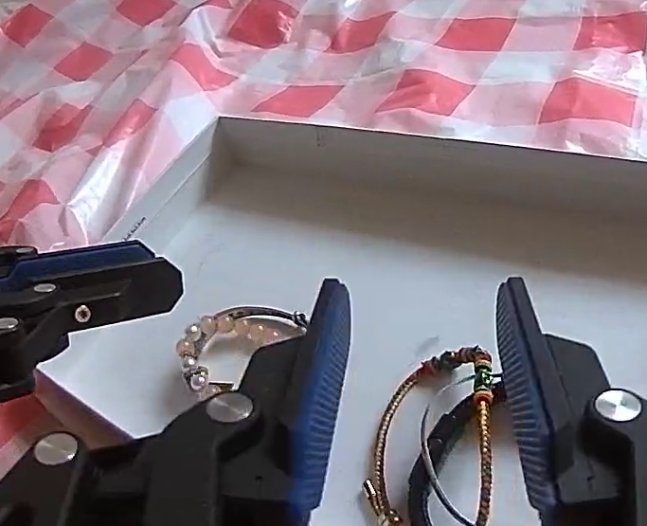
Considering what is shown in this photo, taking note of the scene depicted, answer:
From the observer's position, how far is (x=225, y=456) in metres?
0.08

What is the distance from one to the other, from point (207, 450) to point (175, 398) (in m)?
0.19

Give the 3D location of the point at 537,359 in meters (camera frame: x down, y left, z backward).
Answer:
(0.017, -0.035, -0.092)

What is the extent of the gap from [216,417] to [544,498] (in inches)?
1.88

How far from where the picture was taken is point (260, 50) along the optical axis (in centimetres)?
52.7

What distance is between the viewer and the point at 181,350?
0.26 m

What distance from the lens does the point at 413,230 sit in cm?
27.8

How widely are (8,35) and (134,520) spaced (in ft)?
2.27

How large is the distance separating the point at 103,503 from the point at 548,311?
19.5cm

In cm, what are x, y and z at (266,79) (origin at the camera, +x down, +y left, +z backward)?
(-15.7, 5.2, -48.8)

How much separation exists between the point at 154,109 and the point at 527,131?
270 millimetres

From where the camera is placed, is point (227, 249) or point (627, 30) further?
point (627, 30)

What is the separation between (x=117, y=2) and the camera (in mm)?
635

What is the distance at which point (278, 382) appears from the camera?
0.10 meters

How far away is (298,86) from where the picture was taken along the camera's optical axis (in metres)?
0.46

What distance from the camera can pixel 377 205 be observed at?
0.969ft

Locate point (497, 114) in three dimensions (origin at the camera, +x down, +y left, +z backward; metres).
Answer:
(-0.090, -0.106, -0.336)

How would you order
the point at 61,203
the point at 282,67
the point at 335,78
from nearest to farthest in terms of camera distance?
the point at 61,203 < the point at 335,78 < the point at 282,67

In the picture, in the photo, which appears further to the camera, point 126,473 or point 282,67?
point 282,67

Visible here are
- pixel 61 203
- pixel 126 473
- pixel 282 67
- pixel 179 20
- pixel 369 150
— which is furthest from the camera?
pixel 179 20

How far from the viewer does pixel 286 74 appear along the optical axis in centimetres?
48.3

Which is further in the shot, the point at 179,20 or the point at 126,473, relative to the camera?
the point at 179,20

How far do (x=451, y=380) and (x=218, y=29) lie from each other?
45.3 cm
